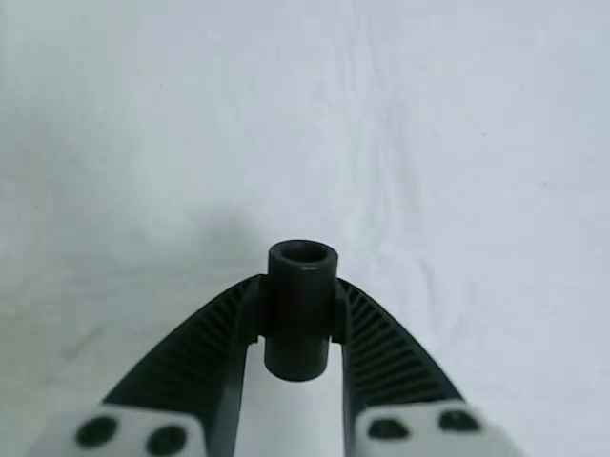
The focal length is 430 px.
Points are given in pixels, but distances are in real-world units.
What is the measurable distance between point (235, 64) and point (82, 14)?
6.7cm

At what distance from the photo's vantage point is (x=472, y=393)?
0.153 metres

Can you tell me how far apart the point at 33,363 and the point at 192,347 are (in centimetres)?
9.4

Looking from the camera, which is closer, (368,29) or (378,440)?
(378,440)

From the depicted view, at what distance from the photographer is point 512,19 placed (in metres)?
0.172

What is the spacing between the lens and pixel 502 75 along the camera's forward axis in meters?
0.169

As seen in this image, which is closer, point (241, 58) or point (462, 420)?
point (462, 420)

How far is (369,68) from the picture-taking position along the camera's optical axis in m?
0.170

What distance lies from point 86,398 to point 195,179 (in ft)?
0.289

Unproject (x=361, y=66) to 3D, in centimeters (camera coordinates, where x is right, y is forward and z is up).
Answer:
(1.9, 17.0, 6.5)

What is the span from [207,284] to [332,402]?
2.45 inches

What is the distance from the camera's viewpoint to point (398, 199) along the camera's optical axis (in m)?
0.163

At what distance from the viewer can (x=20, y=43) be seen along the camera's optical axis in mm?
173

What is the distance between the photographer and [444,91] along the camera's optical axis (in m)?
0.168

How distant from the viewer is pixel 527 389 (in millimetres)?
153

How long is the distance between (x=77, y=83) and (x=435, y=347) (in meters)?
0.171

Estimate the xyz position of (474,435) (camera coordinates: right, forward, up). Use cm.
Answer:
(2.7, 7.3, -3.5)

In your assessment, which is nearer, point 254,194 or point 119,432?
point 119,432

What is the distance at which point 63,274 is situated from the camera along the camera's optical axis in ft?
0.525

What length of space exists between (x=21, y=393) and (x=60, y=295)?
0.037 meters

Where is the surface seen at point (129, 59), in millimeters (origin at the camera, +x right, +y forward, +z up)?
(-74, 172, 68)
